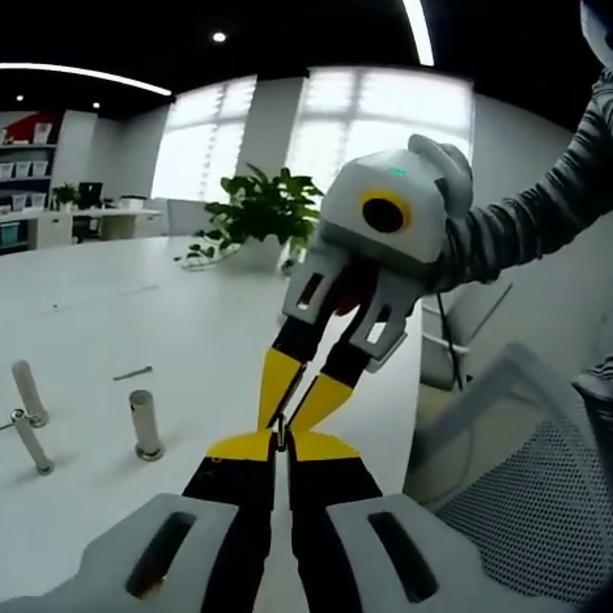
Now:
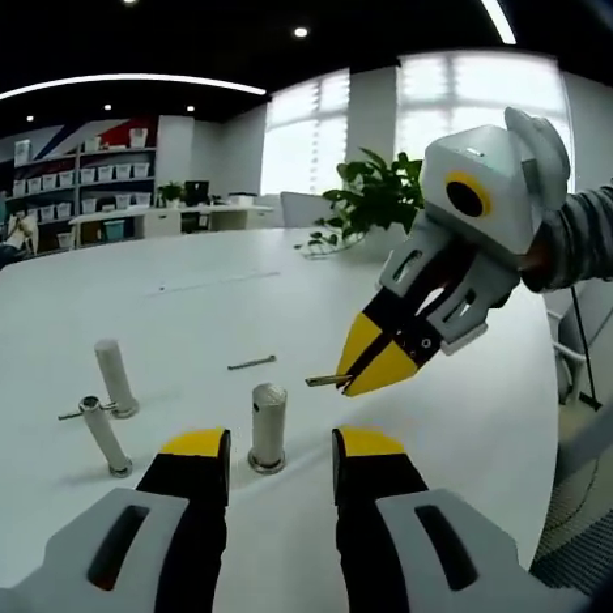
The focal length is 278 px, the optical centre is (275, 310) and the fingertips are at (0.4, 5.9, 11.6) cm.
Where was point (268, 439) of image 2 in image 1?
[148, 433]
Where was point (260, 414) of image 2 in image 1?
[137, 413]
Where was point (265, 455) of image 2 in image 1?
[148, 446]
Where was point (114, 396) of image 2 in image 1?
[29, 408]
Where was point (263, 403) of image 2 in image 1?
[136, 405]
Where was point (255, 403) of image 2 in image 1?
[132, 405]
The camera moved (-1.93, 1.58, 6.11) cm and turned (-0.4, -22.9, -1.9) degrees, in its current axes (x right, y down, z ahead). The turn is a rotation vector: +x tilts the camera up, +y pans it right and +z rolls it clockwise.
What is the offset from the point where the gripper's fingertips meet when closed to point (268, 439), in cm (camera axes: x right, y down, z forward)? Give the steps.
In image 1: (148, 433)
Lens distortion: too large to triangulate
Depth by eye ≈ 15.3 cm
Right of the camera ≈ -0.4 cm
Down from the camera ≈ 7.7 cm
Offset = (right, down, depth) - fingertips = (-0.4, 7.7, 15.3) - (0.4, 5.9, 11.6) = (-0.8, 1.8, 3.7) cm
Between the fingers? no
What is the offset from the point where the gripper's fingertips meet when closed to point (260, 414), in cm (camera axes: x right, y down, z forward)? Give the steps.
In image 1: (137, 413)
Lens distortion: too large to triangulate
Depth by eye ≈ 14.5 cm
Right of the camera ≈ -0.8 cm
Down from the camera ≈ 5.8 cm
Offset = (right, down, depth) - fingertips = (-0.8, 5.8, 14.5) - (0.4, 5.9, 11.6) = (-1.2, -0.1, 2.9) cm
Between the fingers? no
